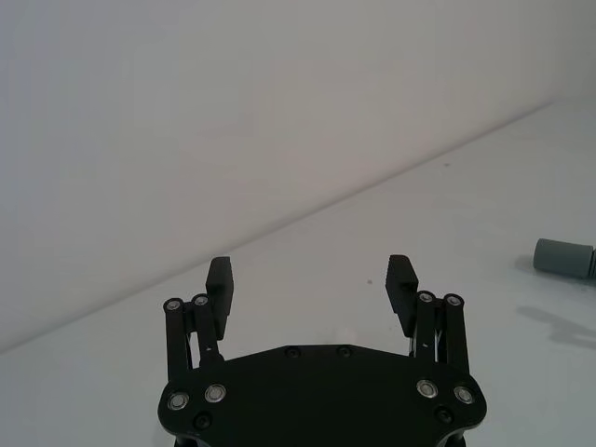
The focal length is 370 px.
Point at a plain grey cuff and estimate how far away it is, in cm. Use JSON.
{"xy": [564, 258], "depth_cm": 31.5}
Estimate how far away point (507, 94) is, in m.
0.644
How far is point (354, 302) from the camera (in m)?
0.372
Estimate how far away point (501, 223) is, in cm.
42.2
